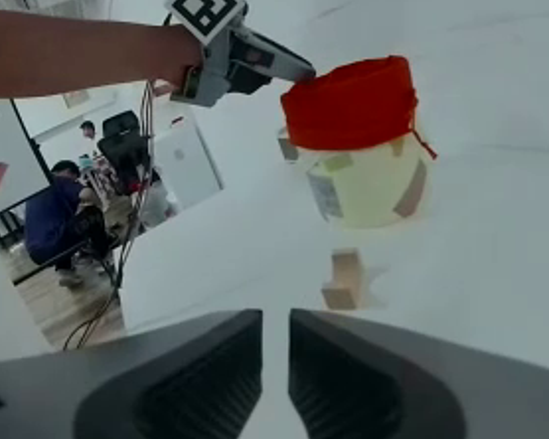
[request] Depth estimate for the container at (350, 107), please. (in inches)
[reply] around 12.1 inches
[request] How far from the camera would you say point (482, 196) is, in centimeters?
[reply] around 34.2 centimeters
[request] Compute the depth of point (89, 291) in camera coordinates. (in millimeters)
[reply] around 2092 millimeters
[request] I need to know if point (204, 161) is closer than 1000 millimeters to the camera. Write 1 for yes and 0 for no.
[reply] 0
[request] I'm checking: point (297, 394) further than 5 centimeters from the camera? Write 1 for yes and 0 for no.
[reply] 1
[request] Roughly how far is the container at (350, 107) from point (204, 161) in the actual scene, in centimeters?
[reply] around 153.4 centimeters
